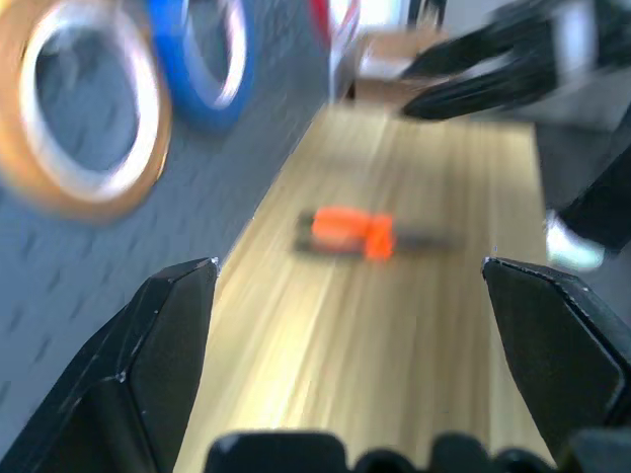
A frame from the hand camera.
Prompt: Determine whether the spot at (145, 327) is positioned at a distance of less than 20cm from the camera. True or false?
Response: True.

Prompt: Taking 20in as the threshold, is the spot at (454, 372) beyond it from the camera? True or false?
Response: False.

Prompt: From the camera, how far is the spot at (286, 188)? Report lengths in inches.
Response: 17.1in.

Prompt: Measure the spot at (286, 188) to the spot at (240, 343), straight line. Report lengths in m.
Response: 0.186m.

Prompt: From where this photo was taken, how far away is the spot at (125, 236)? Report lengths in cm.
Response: 23.3cm.

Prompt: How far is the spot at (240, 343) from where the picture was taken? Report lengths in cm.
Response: 30.8cm.

